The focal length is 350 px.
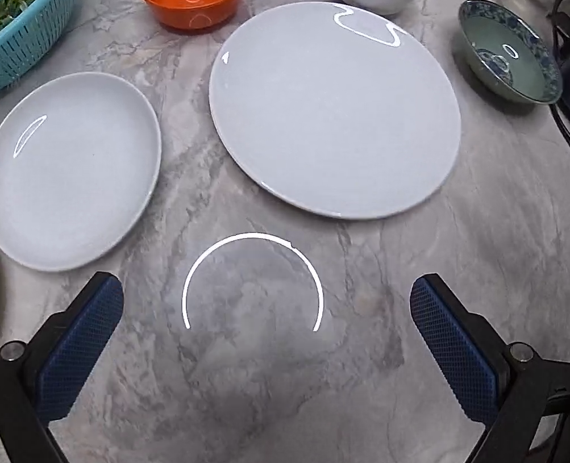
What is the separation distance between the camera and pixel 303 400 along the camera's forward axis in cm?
25.2

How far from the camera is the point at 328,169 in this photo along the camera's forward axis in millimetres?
298

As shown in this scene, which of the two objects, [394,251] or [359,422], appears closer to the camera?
[359,422]

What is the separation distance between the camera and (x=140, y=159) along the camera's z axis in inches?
10.88

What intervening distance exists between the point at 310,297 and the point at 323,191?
0.089 m

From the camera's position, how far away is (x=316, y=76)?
32.3 centimetres

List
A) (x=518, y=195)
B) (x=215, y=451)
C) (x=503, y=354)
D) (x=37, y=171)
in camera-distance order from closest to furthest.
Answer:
(x=503, y=354), (x=215, y=451), (x=37, y=171), (x=518, y=195)

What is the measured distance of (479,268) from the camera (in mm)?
297

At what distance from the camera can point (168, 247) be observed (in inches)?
10.43

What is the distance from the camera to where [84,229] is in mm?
257

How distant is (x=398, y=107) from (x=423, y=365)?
0.245 meters

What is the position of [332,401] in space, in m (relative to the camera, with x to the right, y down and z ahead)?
(0.038, 0.136, 0.254)

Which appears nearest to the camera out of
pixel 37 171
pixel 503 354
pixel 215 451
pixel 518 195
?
pixel 503 354

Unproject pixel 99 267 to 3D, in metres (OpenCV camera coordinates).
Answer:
(-0.146, 0.033, 0.252)

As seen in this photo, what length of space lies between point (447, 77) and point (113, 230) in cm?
35.8

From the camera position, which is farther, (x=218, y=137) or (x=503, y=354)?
(x=218, y=137)

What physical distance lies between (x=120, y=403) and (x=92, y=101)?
26.9 centimetres

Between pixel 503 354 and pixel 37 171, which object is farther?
pixel 37 171

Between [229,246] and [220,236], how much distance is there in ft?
0.036

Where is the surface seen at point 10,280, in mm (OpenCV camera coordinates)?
(-234, 53, 235)

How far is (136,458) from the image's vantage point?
22.0 centimetres

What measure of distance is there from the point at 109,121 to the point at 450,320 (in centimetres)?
30.7

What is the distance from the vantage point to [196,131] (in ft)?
0.957
